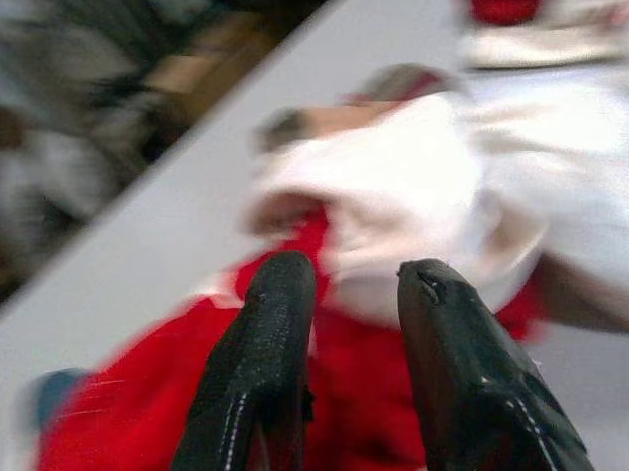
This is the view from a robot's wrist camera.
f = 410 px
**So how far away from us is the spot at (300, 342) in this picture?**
6.9 cm.

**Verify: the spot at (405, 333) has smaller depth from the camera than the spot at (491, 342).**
No.

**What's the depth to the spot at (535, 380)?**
6.1 cm.

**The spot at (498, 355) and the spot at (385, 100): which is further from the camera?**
The spot at (385, 100).

